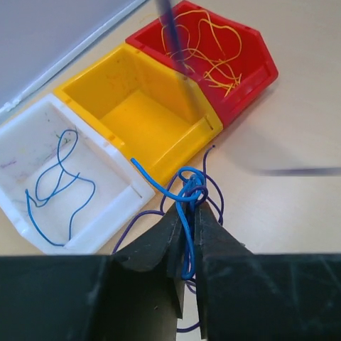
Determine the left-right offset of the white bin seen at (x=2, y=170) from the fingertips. left 23.9 centimeters
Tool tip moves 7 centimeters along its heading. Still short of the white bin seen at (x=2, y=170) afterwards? yes
